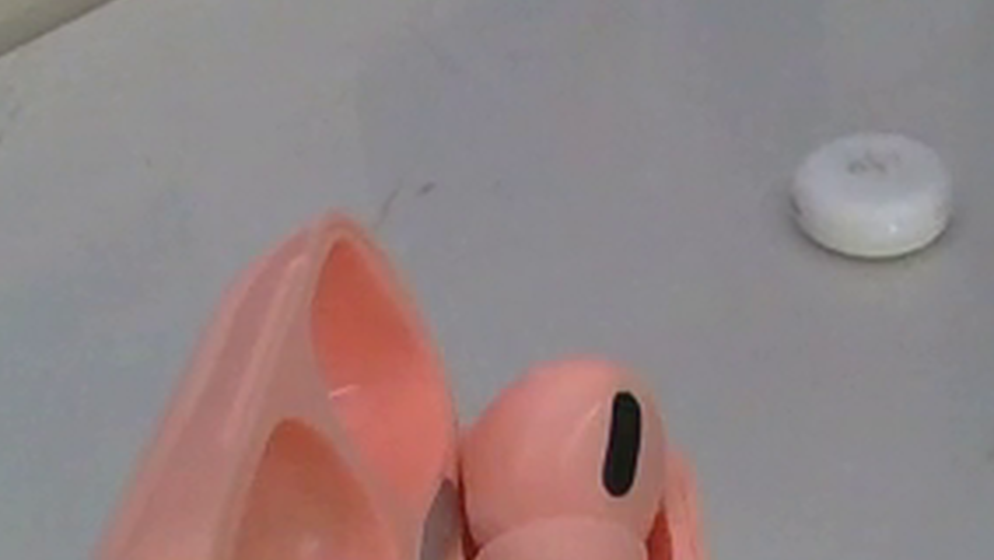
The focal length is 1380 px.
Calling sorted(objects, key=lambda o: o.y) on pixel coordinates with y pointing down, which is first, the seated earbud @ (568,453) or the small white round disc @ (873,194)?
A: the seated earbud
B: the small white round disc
B
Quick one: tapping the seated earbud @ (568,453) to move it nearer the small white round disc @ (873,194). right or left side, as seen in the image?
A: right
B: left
B
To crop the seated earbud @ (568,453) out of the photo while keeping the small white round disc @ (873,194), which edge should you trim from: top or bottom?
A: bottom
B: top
A
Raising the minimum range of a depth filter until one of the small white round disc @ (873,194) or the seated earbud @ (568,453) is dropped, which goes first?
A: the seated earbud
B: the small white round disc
A
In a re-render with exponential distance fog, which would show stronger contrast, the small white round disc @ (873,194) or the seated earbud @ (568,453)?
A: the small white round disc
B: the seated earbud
B
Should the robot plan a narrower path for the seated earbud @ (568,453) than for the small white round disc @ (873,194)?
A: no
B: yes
B
